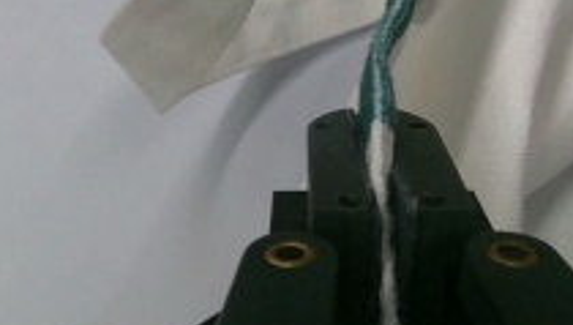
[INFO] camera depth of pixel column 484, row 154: 11.7 centimeters
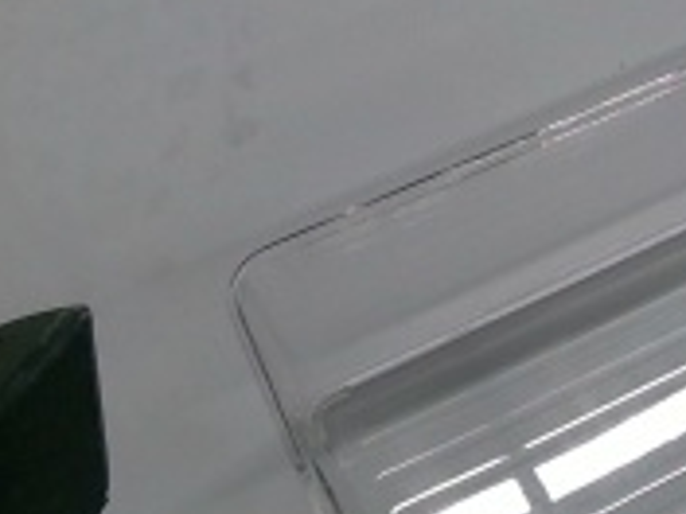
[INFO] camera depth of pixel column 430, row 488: 21.6 centimeters
